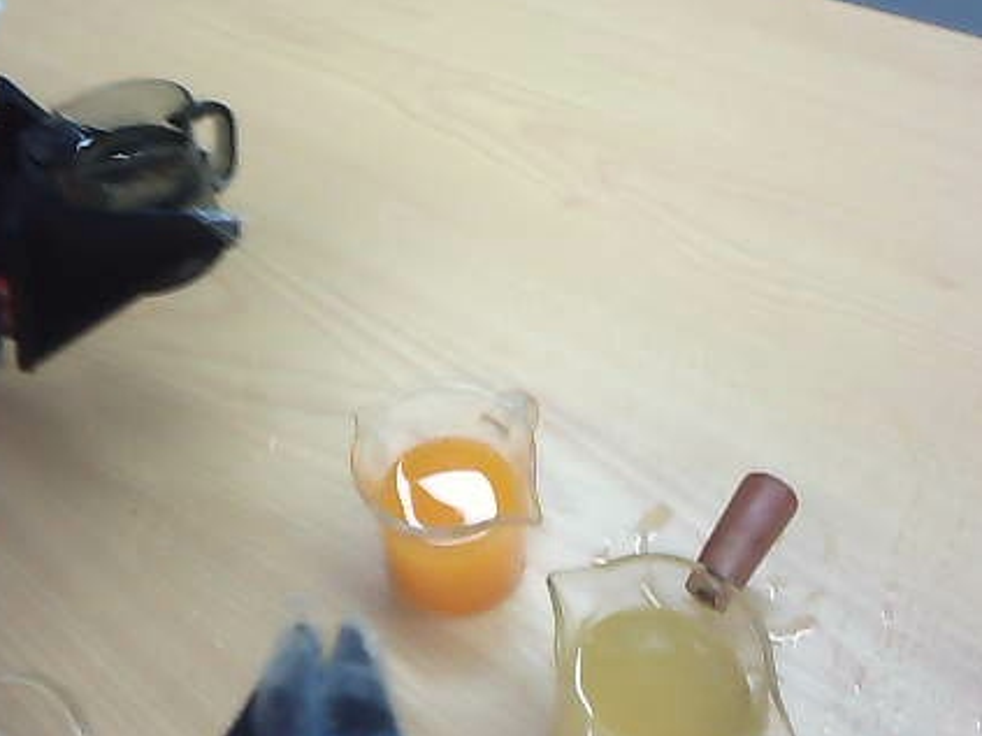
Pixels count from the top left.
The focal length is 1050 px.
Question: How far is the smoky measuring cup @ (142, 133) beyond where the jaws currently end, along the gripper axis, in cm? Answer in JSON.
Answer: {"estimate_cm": 28.0}

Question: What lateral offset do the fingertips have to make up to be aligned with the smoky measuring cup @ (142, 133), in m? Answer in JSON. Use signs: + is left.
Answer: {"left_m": 0.100}

